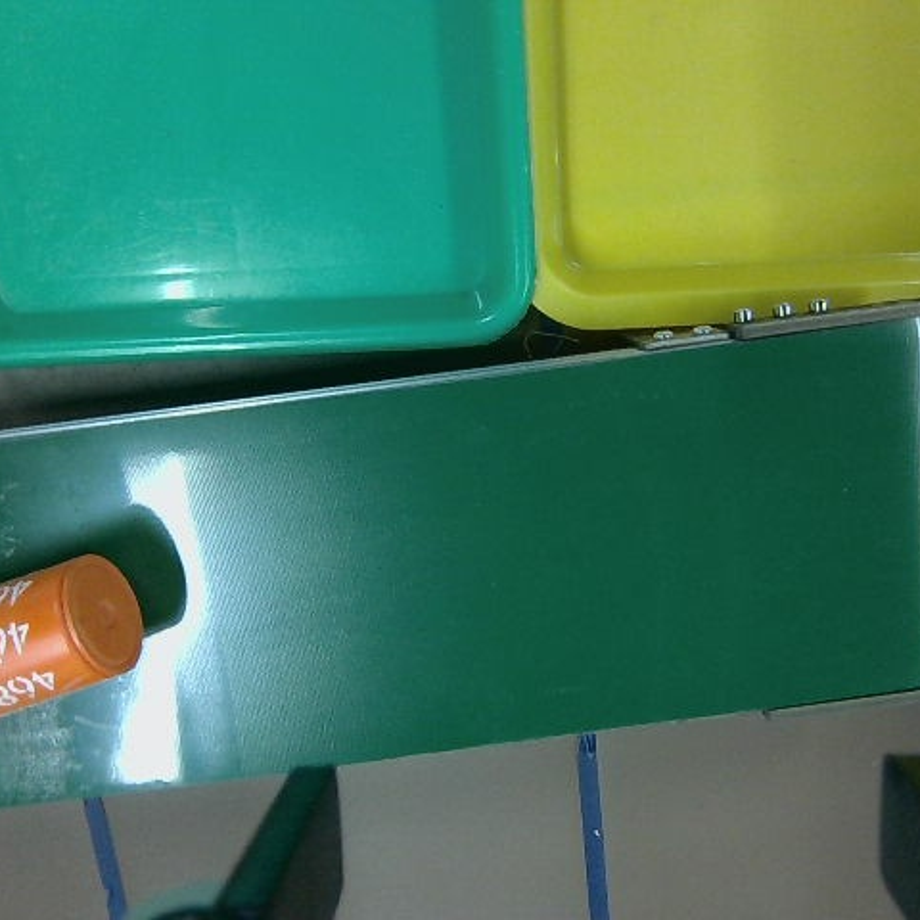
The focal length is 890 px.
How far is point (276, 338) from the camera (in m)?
0.362
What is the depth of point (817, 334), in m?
0.331
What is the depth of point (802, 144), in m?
0.379
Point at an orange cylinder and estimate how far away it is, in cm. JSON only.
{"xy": [39, 637], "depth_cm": 31.6}
